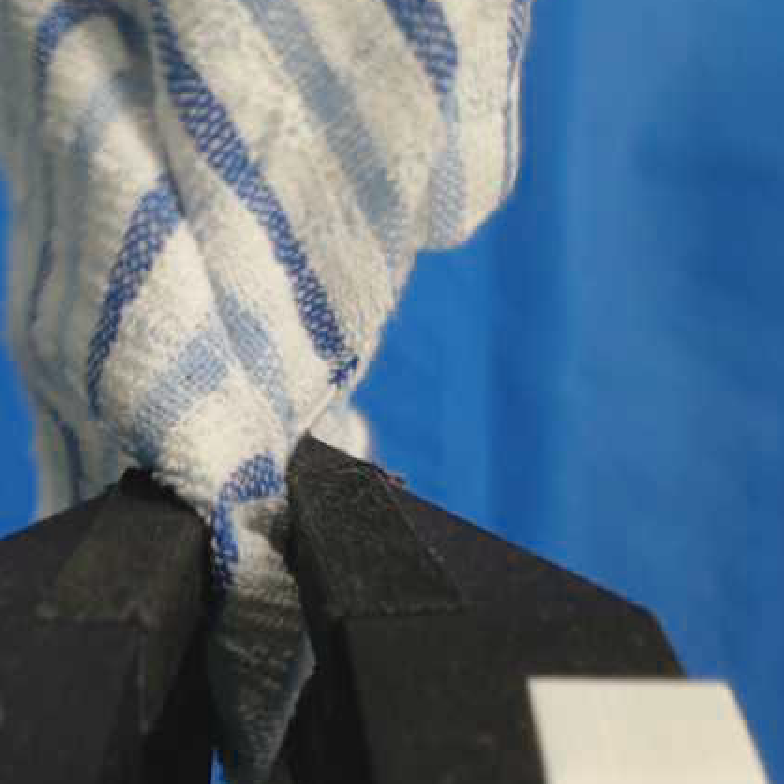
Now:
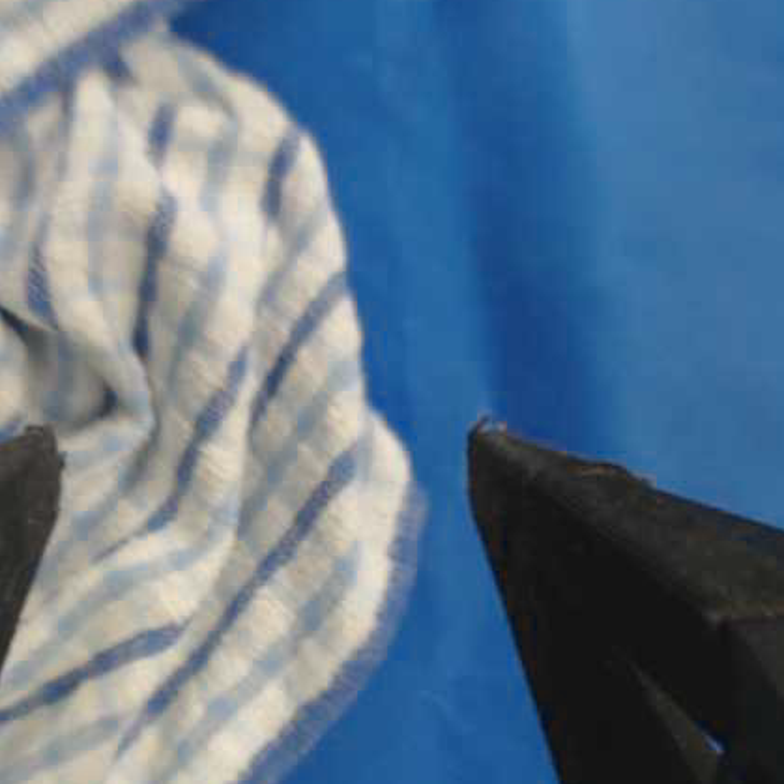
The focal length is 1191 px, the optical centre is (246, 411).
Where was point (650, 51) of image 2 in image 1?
[599, 305]
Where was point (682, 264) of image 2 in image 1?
[595, 441]
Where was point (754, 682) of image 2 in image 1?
on the gripper
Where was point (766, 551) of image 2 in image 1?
on the gripper
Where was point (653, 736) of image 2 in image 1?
on the gripper
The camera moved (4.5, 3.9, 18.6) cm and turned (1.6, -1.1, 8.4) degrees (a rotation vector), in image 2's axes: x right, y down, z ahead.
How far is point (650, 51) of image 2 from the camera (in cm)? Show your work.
In image 1: (599, 305)
Lens distortion: small
Corrected for the turn = (599, 305) rotated by (-1.6, 1.1, -8.4) degrees = (606, 286)
Disparity in y = 286 − 51 = 235 px
Pixels from centre = 286 − 411 = -125 px
Depth = (focal length × move down − pixels from centre × move ahead) ÷ disparity = (1191 × 3.9 − (-125) × 18.6) ÷ 235 = (4644.9 − (-2325)) ÷ 235 = 6969.9 ÷ 235 = 29.7 cm
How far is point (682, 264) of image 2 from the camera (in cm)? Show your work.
In image 1: (595, 441)
Lens distortion: small
Corrected for the turn = (595, 441) rotated by (-1.6, 1.1, -8.4) degrees = (623, 421)
Disparity in y = 421 − 264 = 157 px
Pixels from centre = 421 − 411 = 10 px
Depth = (focal length × move down − pixels from centre × move ahead) ÷ disparity = (1191 × 3.9 − 10 × 18.6) ÷ 157 = (4644.9 − 186) ÷ 157 = 4458.9 ÷ 157 = 28.4 cm
